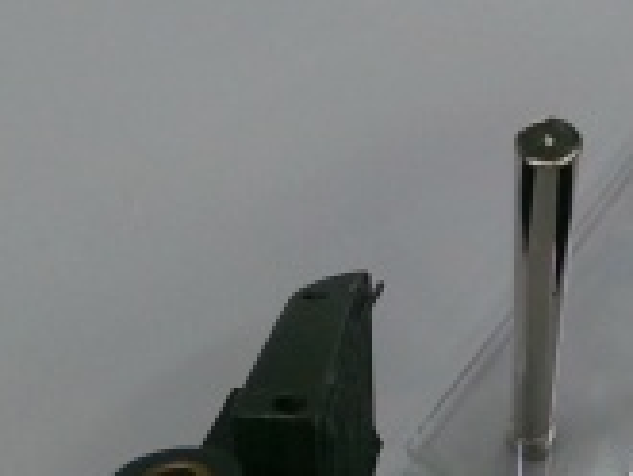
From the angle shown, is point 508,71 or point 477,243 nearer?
point 477,243

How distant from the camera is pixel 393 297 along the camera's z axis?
15.2cm

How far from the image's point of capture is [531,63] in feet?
0.592

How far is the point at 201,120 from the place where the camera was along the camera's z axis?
0.189 m

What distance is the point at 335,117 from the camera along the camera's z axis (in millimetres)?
182

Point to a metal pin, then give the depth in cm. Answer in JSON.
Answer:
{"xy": [542, 282], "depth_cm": 7.8}

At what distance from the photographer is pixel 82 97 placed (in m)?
0.201

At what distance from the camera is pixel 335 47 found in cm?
19.5

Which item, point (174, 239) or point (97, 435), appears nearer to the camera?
point (97, 435)

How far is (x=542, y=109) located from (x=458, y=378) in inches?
2.54

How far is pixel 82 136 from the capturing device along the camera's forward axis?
194 mm

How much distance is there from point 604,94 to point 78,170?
113 millimetres

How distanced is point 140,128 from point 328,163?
45mm

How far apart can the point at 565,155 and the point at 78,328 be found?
111 millimetres

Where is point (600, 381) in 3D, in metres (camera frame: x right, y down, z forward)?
(0.048, 0.024, 0.134)

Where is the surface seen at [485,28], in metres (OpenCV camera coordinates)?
(0.039, -0.048, 0.189)

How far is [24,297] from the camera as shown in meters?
0.170

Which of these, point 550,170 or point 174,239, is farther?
point 174,239
